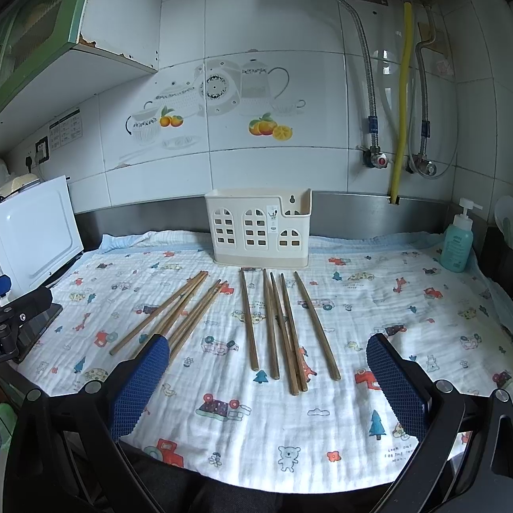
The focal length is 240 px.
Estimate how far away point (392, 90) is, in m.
0.409
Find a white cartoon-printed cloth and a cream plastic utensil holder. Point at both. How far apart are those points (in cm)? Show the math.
White cartoon-printed cloth: pixel (219, 419), depth: about 20.7 cm
Cream plastic utensil holder: pixel (258, 228), depth: about 43.2 cm
Offset across the image: about 22.5 cm
Depth offset = 43.2 - 20.7 = 22.5 cm
Straight-line distance = sqrt(offset across the image^2 + depth offset^2) = sqrt(22.5^2 + 22.5^2) = 31.8 cm
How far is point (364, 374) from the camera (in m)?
0.244
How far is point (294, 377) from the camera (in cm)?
24.8
